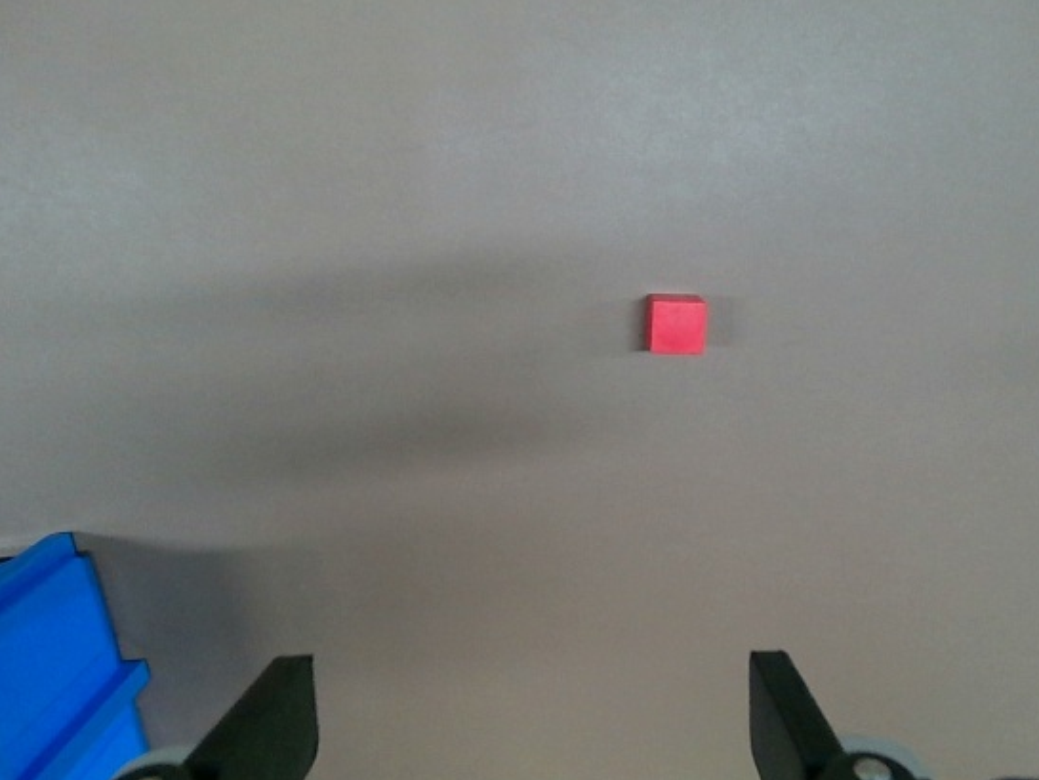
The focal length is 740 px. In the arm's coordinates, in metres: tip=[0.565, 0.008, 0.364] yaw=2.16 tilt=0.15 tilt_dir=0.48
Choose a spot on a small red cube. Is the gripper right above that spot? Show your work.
Small red cube: pixel (677, 317)
Spot straight below the gripper: (569, 344)
Gap right in the picture ≈ 0.072 m
Gap up in the picture ≈ 0.023 m
Picture right, in the arm's axes = (cos(yaw), sin(yaw)) = (cos(2.16), sin(2.16)) = (-0.556, 0.831)
Picture up, in the arm's axes = (-sin(yaw), cos(yaw)) = (-0.831, -0.556)
Move = gap right · picture right + gap up · picture up = 0.072 · (-0.556, 0.831) + 0.023 · (-0.831, -0.556) = (-0.059, 0.047) m
New position = tip + move = (0.565, 0.008) + (-0.059, 0.047) = (0.506, 0.055) m
Length of the move = √((-0.059)² + 0.047²) = 0.075 m
Lined up (within 0.02 m)? 0.075 ≥ 0.02, so no
